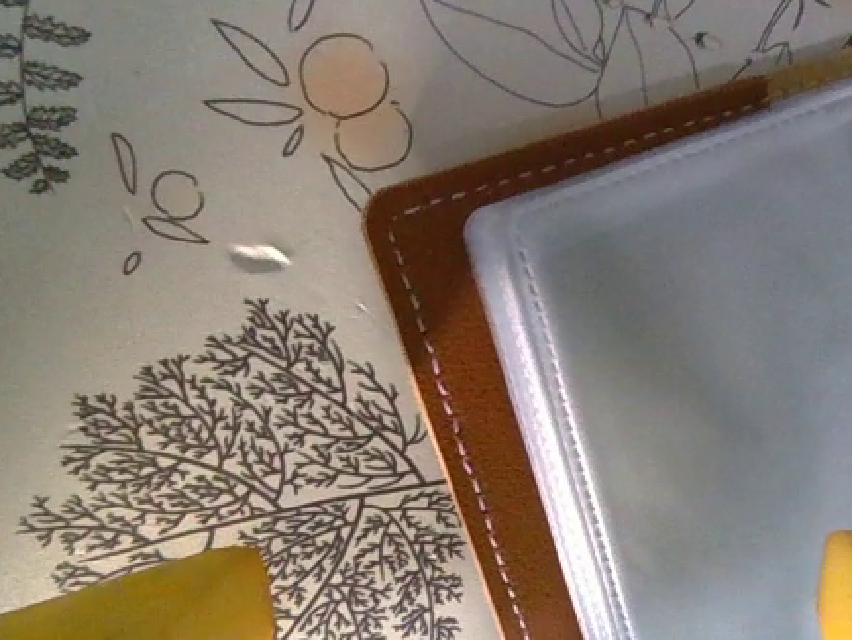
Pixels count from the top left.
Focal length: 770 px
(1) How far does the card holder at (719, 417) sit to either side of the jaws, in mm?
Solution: Looks like 24 millimetres to the right.
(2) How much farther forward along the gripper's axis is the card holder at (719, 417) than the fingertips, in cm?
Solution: The card holder at (719, 417) is 1.7 centimetres ahead.
